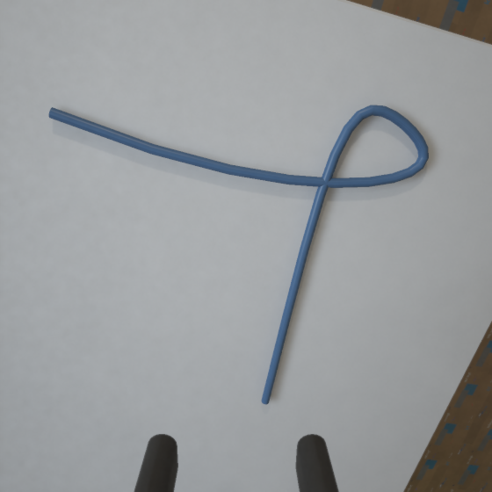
> Please give the horizontal and the vertical move that line up the jaws with the spot at (x=110, y=67).
Left: 7.8 cm; up: 14.4 cm.
> I need the approach-axis distance from the fingertips to the spot at (x=186, y=344).
~16.4 cm.
> In this picture, the spot at (x=186, y=344) is left of the gripper or right?
Left.
> Please estimate the fingertips' distance from the spot at (x=237, y=410).
~21.3 cm.
> Tell me the along-axis distance from the gripper's tips to the spot at (x=110, y=67).
~15.1 cm.
